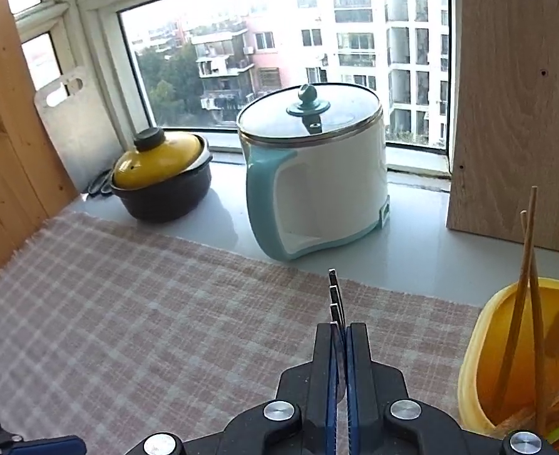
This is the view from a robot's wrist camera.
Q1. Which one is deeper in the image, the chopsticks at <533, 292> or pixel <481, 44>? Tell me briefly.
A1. The more distant is pixel <481, 44>.

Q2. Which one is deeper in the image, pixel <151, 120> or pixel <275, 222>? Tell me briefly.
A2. The more distant is pixel <151, 120>.

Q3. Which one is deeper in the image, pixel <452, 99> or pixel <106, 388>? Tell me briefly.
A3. The more distant is pixel <452, 99>.

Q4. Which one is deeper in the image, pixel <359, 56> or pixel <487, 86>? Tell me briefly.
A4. The more distant is pixel <359, 56>.

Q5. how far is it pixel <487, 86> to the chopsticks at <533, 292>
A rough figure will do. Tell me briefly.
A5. Close to 25 centimetres.

